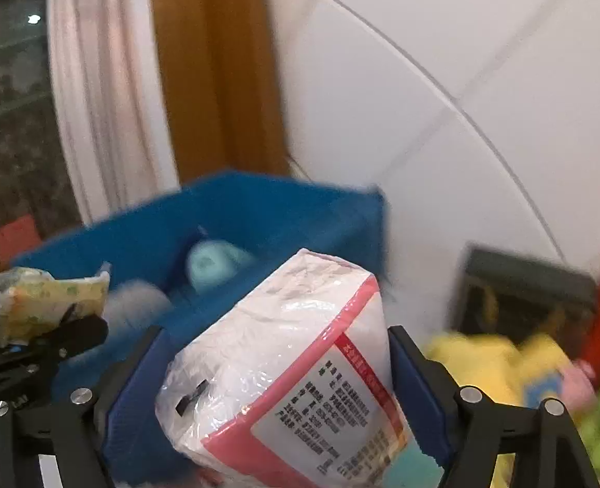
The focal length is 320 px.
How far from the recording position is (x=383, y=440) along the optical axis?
105 mm

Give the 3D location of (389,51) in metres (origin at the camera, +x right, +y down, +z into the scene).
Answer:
(0.192, -0.394, 0.554)

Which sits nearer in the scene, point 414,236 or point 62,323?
point 62,323

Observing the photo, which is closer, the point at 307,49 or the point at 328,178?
the point at 307,49

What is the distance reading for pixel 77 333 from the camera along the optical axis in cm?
14.7

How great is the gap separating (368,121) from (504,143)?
301mm

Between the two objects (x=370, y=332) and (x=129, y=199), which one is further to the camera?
(x=129, y=199)

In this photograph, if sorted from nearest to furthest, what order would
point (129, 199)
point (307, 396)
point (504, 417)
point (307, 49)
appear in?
1. point (504, 417)
2. point (307, 396)
3. point (307, 49)
4. point (129, 199)

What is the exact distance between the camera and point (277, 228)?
0.715m

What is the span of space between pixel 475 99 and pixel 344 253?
0.394 meters

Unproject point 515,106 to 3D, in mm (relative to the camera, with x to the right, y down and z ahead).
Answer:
(397, -246, 443)

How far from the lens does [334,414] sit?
9.1 cm

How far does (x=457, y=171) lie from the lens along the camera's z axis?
0.577 meters

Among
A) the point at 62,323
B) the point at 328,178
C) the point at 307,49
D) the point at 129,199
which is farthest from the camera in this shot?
the point at 129,199

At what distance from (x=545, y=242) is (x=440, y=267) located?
0.834 feet

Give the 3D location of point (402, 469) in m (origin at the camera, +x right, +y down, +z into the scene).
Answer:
(0.129, 0.268, 0.299)

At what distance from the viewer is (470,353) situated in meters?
0.346

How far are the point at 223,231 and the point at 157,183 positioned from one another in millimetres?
984

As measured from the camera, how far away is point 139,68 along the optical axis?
1213mm

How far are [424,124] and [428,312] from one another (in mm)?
407

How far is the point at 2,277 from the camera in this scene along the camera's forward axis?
0.105 m

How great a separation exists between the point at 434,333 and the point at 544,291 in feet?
0.847

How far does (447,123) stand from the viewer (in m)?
0.550
